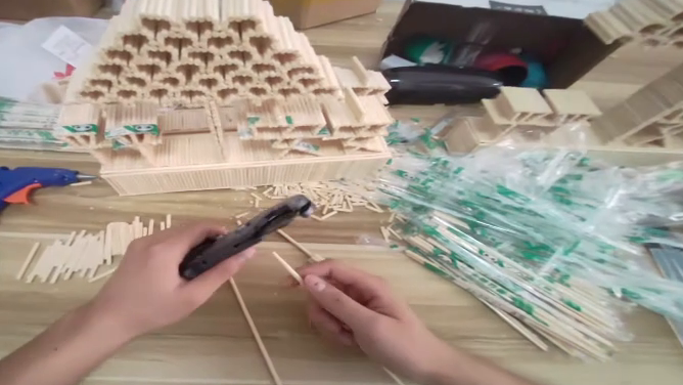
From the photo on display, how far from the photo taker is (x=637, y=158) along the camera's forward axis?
0.613 meters

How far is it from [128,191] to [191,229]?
18.1 centimetres

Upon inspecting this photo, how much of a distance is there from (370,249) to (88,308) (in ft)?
0.993

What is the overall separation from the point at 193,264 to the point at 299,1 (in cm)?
87.5

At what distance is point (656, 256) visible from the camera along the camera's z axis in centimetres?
55.0

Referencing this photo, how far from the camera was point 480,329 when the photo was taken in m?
0.377

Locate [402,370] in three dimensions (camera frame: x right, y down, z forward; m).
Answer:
(0.041, 0.172, 0.250)

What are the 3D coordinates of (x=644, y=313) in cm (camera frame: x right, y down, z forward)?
(31.8, 17.7, 44.4)

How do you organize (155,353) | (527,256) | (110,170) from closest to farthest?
(155,353), (110,170), (527,256)

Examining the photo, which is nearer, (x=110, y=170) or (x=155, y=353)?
(x=155, y=353)

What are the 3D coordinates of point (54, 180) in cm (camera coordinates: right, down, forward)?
(-38.0, -2.3, 35.6)

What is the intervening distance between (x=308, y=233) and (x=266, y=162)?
0.416 feet

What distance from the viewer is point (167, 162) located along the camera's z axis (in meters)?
0.350

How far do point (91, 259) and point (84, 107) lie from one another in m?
0.221

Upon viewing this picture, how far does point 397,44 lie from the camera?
2.638 ft

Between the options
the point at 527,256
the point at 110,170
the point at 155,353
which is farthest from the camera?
the point at 527,256

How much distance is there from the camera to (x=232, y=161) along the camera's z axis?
1.226 feet

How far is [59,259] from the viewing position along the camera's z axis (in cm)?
30.2

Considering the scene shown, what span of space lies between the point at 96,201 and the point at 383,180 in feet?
1.302

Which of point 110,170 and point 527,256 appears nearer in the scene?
point 110,170

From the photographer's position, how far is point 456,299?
1.285 feet

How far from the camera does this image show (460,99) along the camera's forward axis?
732 mm

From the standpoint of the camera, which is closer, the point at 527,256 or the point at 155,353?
the point at 155,353
